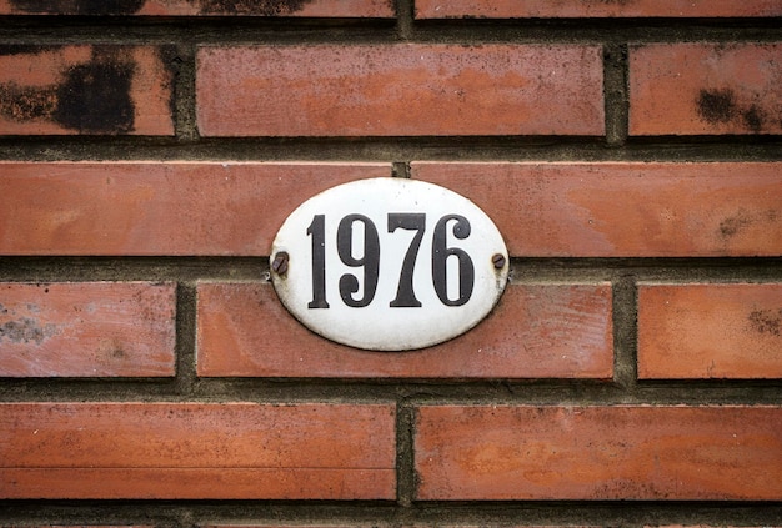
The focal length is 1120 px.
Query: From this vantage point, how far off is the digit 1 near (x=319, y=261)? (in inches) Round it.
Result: 23
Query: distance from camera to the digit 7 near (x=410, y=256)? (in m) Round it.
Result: 0.58
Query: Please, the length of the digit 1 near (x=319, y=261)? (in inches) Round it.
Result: 2
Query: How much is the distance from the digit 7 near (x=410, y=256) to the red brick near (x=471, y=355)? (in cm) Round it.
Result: 6
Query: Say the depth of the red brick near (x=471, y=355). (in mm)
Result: 584
